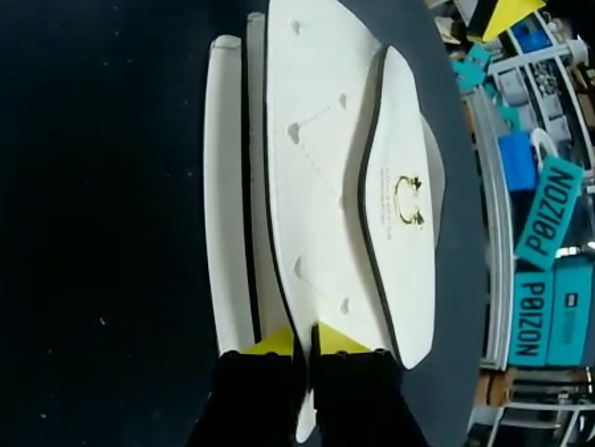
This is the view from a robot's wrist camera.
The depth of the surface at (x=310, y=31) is 4.1 inches.
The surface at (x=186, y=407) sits 4.3 inches from the camera.
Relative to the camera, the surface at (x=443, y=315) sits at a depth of 11.1 inches.
